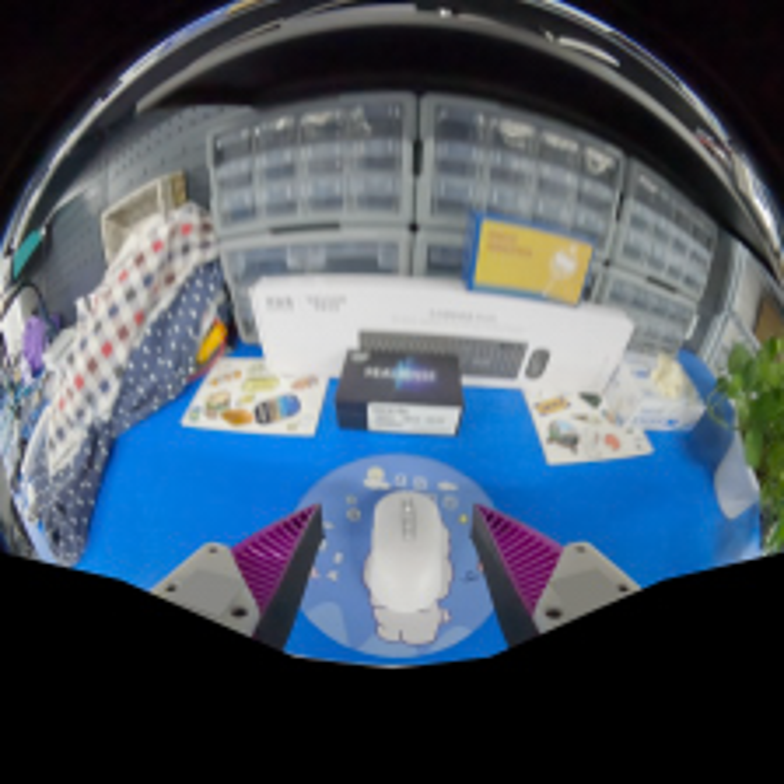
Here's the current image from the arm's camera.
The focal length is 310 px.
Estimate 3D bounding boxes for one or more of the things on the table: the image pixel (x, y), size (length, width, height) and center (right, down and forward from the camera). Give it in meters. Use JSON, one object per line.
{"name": "black box", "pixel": [397, 393], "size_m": [0.140, 0.087, 0.054], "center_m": [0.010, 0.004, 0.374]}

